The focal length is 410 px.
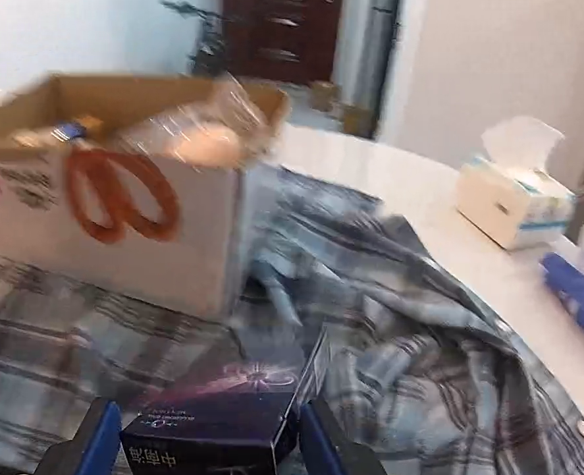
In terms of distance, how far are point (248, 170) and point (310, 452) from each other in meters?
0.11

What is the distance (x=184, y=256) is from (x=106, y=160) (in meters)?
0.06

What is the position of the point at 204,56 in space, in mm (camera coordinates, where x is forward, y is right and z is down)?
(2239, -469, -1108)

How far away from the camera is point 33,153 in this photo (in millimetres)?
176

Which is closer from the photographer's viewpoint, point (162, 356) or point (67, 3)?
point (162, 356)

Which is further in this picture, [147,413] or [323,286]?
[323,286]

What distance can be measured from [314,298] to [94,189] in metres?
0.13

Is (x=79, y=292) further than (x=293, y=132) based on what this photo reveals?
No

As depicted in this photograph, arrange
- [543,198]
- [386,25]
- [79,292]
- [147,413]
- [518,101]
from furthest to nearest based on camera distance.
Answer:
[386,25] → [518,101] → [543,198] → [79,292] → [147,413]

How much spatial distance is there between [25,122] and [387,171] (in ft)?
1.25

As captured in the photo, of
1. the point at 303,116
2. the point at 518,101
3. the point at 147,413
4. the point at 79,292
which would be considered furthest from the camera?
the point at 303,116

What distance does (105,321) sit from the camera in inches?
7.79

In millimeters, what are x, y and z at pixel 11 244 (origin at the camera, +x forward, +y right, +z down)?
(216, -178, -2)

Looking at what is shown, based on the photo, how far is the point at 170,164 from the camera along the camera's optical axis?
0.16 meters

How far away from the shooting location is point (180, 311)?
213 millimetres

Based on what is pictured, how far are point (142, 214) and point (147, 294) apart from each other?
2.06 inches

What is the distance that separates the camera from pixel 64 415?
0.484 ft

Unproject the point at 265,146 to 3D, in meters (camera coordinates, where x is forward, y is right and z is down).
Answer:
(0.184, -0.011, -0.042)

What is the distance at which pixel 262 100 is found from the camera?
0.884 ft

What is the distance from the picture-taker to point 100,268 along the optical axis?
0.21 metres

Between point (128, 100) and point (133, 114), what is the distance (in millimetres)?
13

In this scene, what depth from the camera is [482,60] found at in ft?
4.45

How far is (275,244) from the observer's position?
10.49 inches
